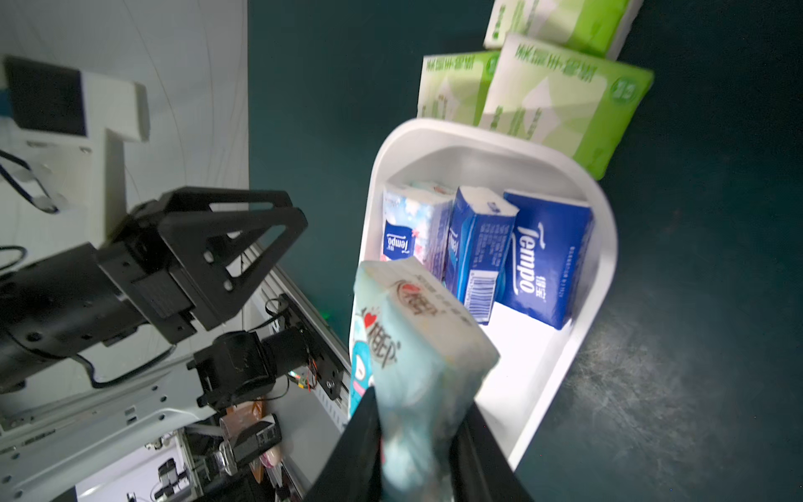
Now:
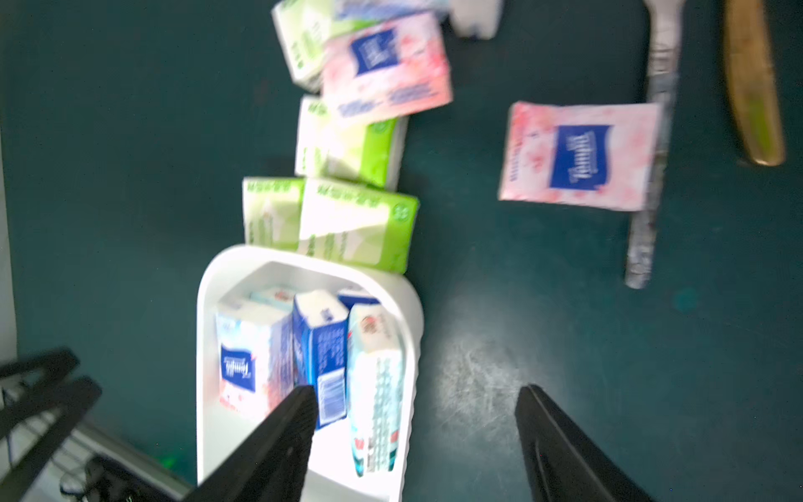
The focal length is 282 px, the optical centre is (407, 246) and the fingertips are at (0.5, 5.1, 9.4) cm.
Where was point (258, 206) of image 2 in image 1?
[435, 87]
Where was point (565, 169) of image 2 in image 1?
out of view
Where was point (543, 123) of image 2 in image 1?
out of view
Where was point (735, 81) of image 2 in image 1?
out of view
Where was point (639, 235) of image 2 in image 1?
out of view
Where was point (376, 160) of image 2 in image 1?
[604, 11]
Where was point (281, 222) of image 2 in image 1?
[457, 105]
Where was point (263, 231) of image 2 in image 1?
[435, 116]
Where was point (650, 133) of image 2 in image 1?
out of view
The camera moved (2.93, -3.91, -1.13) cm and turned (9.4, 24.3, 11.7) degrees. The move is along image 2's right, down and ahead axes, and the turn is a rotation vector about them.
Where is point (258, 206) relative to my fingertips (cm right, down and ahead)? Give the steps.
In image 1: (435, 87)
Lens distortion: small, but non-square pixels can throw off triangulation
Estimated depth ≈ 22.3 cm
Right of the camera ≈ -11.8 cm
Down from the camera ≈ -2.9 cm
Offset = (right, down, depth) - fingertips = (-11.8, -2.9, 22.3) - (0.5, 5.1, 9.4) = (-12.3, -8.0, 12.9) cm
Would closing now pinch that exact spot? no
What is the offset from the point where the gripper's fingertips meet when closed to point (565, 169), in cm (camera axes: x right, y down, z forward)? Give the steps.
In image 1: out of view, so can't triangulate
Estimated depth ≈ 15.8 cm
Right of the camera ≈ 8.9 cm
Down from the camera ≈ -4.0 cm
Offset = (right, down, depth) - fingertips = (8.9, -4.0, 15.8) - (0.5, 5.1, 9.4) = (8.4, -9.1, 6.4) cm
Would closing now pinch that exact spot? no
